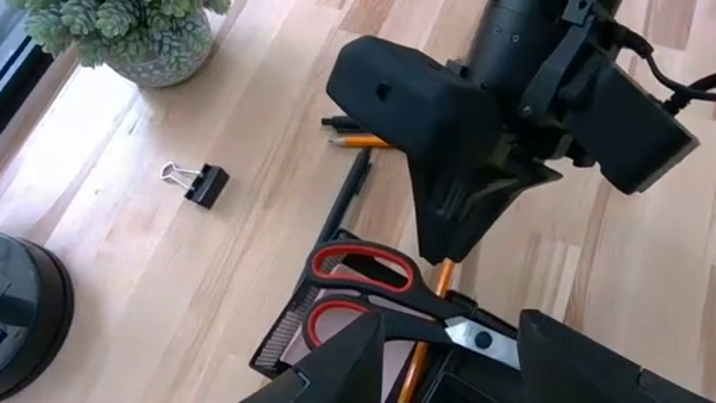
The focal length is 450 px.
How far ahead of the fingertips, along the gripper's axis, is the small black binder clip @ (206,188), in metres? 0.252m
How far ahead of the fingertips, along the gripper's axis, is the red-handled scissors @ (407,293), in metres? 0.158m
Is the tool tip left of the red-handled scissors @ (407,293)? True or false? False
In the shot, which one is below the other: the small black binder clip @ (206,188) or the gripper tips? The gripper tips
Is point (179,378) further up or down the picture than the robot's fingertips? Down
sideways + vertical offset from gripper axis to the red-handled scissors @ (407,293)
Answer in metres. Left by 0.017m / down by 0.062m
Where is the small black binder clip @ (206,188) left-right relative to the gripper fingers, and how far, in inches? Left by 6.9in
